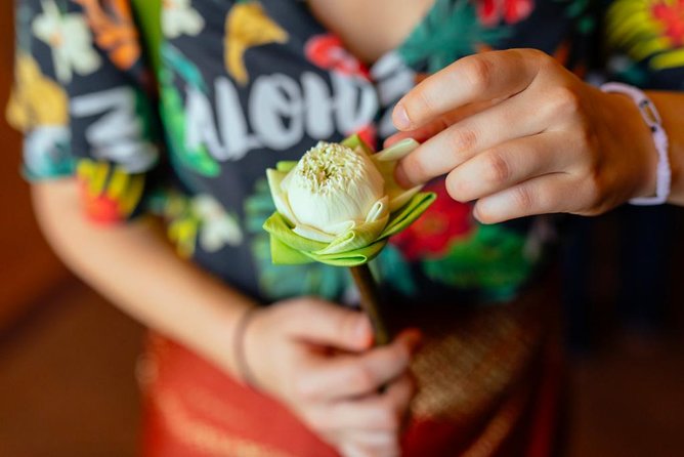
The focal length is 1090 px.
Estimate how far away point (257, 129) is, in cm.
68.9
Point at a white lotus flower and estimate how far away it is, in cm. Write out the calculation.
Location: (340, 191)
Edge pixels: (274, 202), (419, 187)
Size in the image = √((419 - 274)² + (202 - 187)²) = 146 px
Real size ≈ 6.4 cm
Depth = focal length × real size / size in the image = 1090 × 6.4 / 146 = 47.8 cm
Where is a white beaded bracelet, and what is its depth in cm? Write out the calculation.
Location: (657, 140)
Edge pixels: (633, 86), (666, 201)
Size in the image = √((666 - 633)² + (201 - 86)²) = 120 px
Real size ≈ 6.3 cm
Depth = focal length × real size / size in the image = 1090 × 6.3 / 120 = 57.2 cm
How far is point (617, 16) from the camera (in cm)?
70.2
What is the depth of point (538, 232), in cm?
75.2
